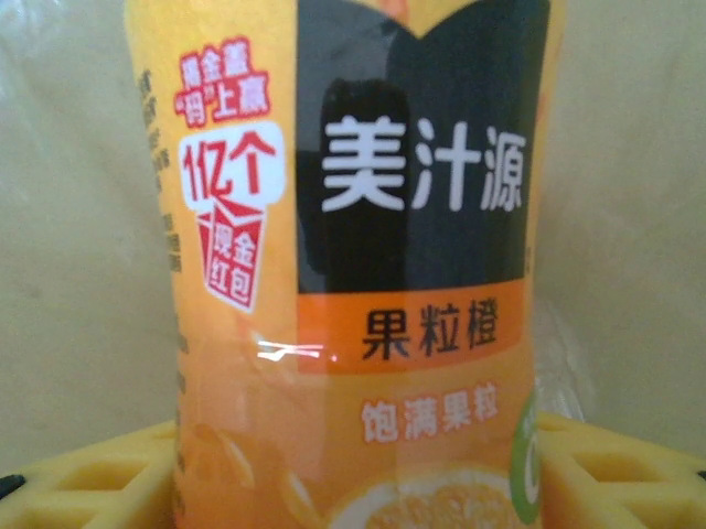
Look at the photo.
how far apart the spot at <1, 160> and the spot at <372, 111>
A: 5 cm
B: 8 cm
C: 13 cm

C: 13 cm

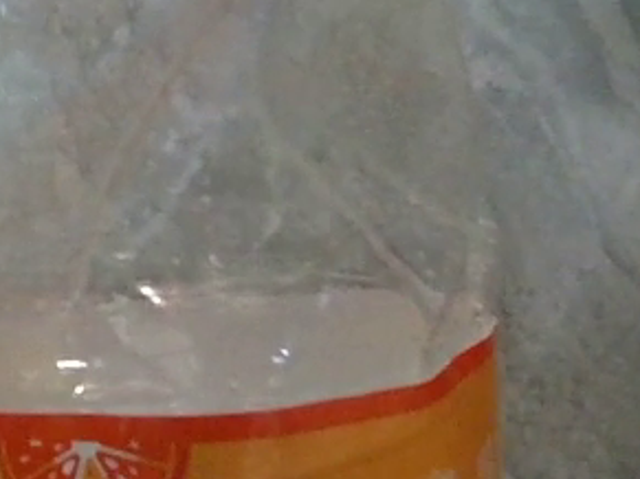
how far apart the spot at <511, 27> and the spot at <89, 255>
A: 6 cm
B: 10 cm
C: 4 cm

A: 6 cm

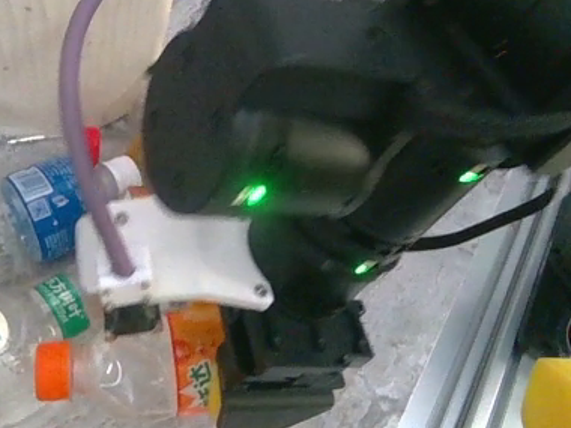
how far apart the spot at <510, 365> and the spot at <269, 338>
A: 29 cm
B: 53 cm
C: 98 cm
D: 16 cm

A: 29 cm

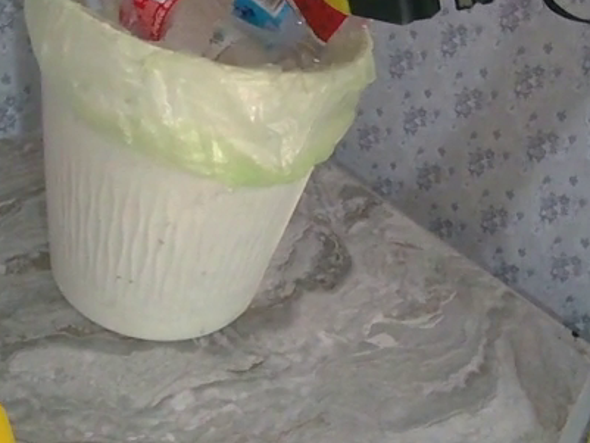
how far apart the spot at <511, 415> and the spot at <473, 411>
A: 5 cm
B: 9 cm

A: 5 cm

